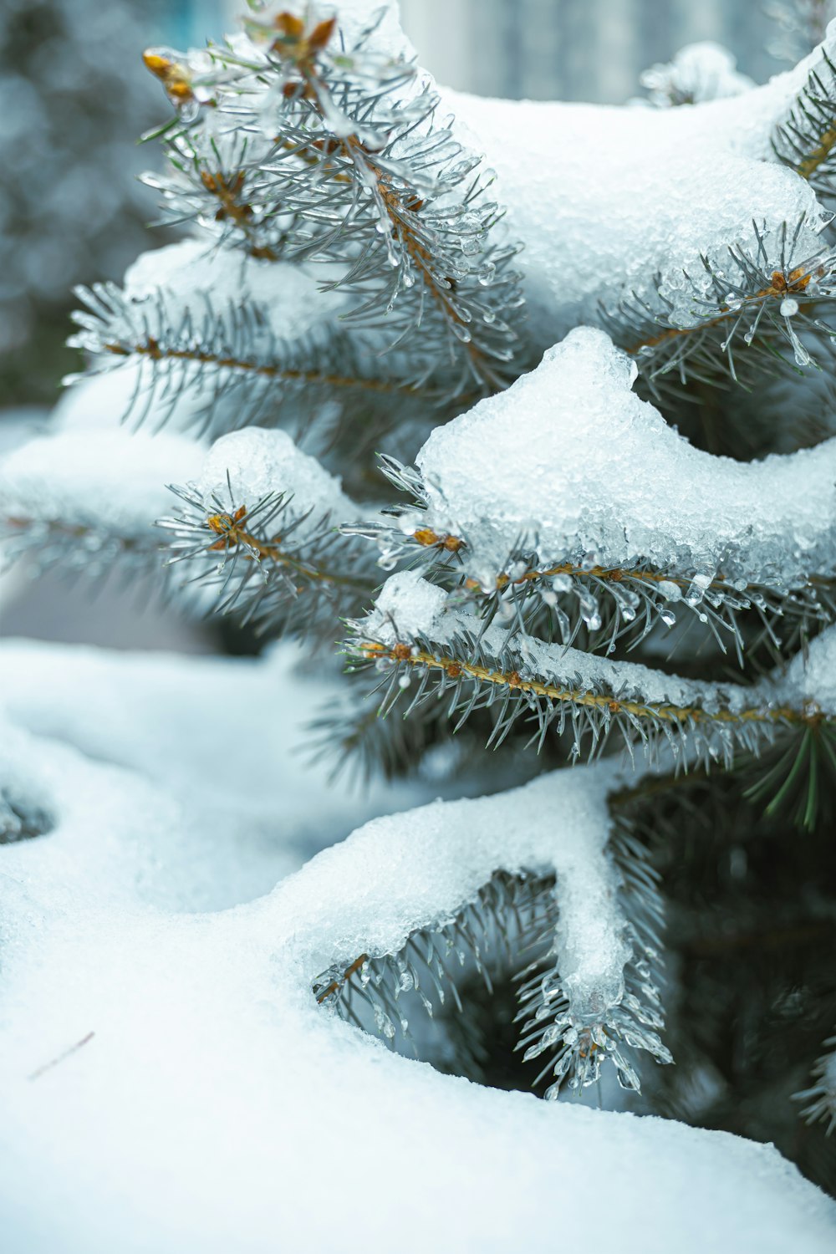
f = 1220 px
Would the spruce branch @ 359,195 go between two walls 90 millimeters apart? True or false? Answer: True
I want to know how far the spruce branch @ 359,195 is from the camera. [millimeters] Digits only. Answer: 385
